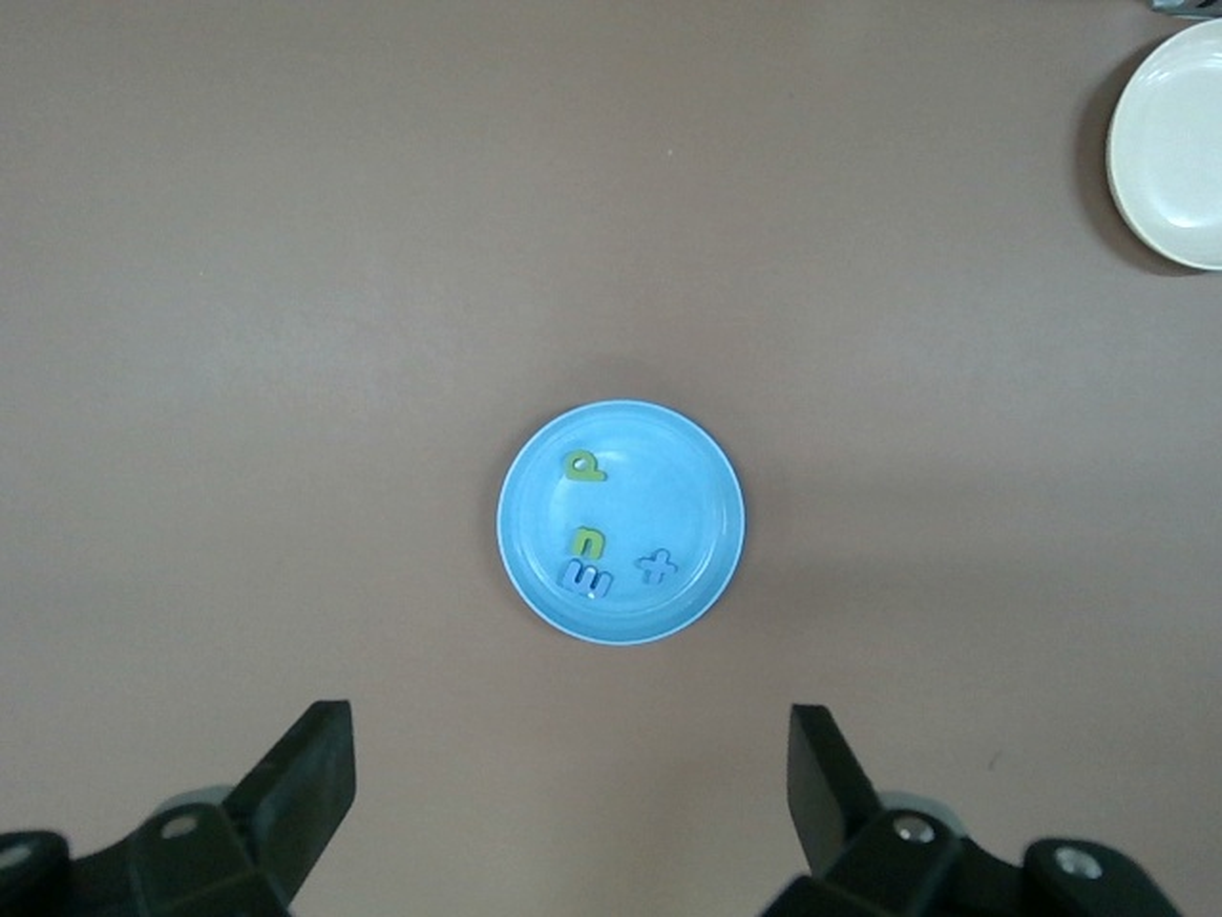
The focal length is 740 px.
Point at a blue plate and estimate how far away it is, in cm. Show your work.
Pixel: (674, 478)
Opposite edges: (497, 522), (745, 522)
Size in pixels = 745 - 497 = 248 px
Physical size: about 20.0 cm
Depth = focal length * physical size / size in pixels = 740 * 20.0 / 248 = 59.7 cm
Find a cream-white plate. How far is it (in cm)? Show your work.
Pixel: (1177, 142)
Opposite edges: (1163, 42), (1163, 256)
Size in pixels = 256 - 42 = 214 px
Physical size: about 16.7 cm
Depth = focal length * physical size / size in pixels = 740 * 16.7 / 214 = 57.7 cm
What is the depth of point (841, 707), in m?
0.647
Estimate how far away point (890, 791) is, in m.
0.654
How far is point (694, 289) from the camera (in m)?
0.612
